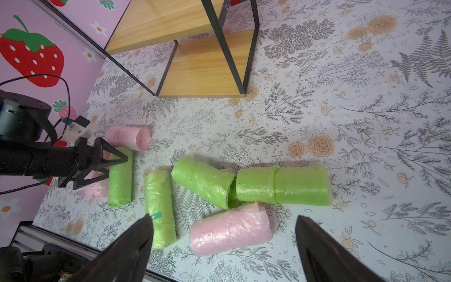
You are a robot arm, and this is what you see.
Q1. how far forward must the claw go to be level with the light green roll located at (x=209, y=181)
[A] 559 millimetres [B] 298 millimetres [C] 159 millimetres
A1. [C] 159 millimetres

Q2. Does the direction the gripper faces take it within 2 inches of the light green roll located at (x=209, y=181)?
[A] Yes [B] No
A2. [B] No

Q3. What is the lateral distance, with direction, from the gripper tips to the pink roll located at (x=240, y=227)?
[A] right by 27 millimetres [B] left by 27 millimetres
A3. [A] right by 27 millimetres

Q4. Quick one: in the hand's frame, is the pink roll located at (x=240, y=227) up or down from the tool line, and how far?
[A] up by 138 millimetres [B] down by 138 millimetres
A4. [B] down by 138 millimetres

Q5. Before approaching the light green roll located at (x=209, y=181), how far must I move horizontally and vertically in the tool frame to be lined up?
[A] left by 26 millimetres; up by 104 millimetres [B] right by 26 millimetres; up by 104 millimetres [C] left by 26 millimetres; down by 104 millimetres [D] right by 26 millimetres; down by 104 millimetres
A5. [C] left by 26 millimetres; down by 104 millimetres

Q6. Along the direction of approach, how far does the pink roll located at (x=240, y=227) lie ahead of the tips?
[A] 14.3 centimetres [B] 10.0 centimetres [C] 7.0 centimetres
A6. [B] 10.0 centimetres

